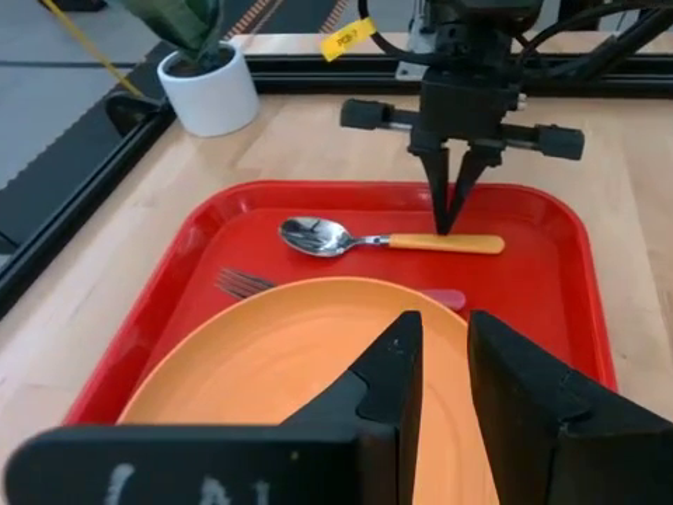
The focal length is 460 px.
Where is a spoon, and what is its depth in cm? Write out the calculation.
Location: (317, 236)
Edges: (282, 237), (498, 237)
Apparent size = 498 − 282 = 216 px
Actual size ≈ 19.0 cm
Distance from the camera = focal length × actual size ÷ apparent size = 460 × 19.0 ÷ 216 = 40.5 cm
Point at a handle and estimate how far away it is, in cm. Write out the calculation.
Location: (478, 244)
Edges: (389, 244), (504, 244)
Apparent size = 504 − 389 = 115 px
Actual size ≈ 9.7 cm
Distance from the camera = focal length × actual size ÷ apparent size = 460 × 9.7 ÷ 115 = 38.8 cm
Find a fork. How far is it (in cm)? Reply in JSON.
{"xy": [241, 285], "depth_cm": 38.5}
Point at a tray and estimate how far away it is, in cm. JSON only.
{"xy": [529, 285], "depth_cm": 36.2}
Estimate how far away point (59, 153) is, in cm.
209.7
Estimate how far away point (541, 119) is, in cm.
51.0
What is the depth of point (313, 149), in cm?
51.0
